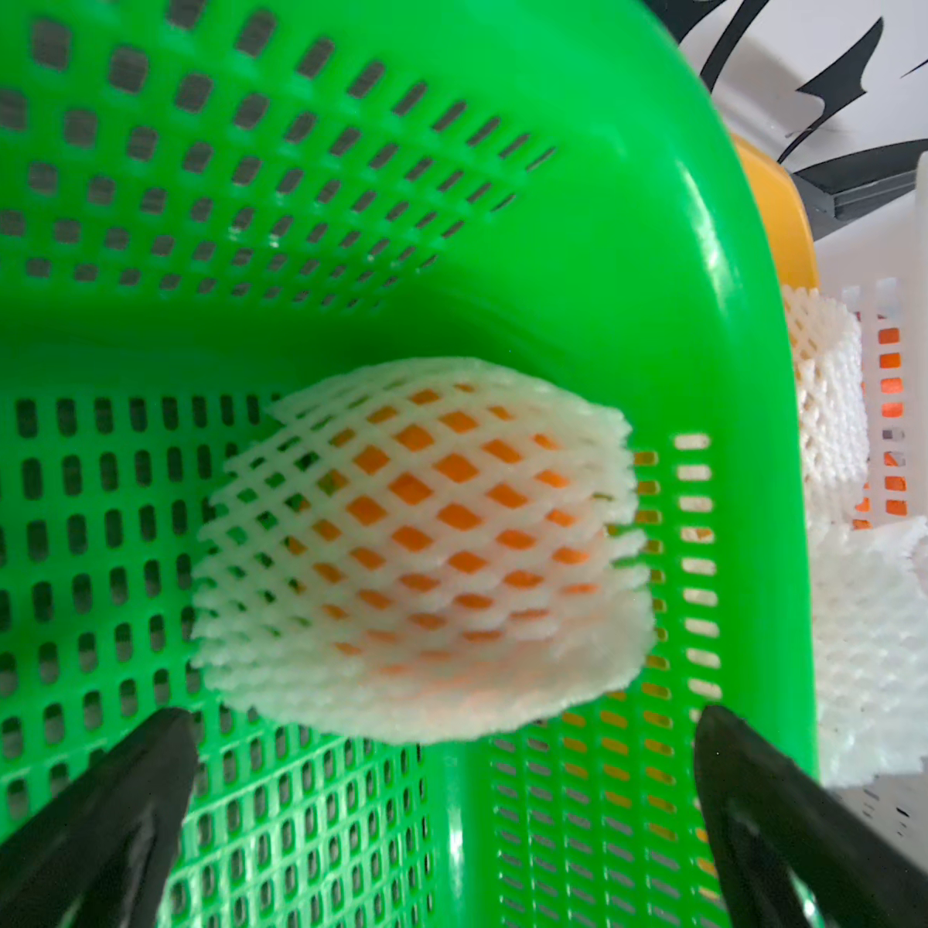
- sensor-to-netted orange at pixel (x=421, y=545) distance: 10.3 cm.
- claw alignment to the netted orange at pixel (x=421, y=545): Left: 0.2 cm and up: 2.5 cm.
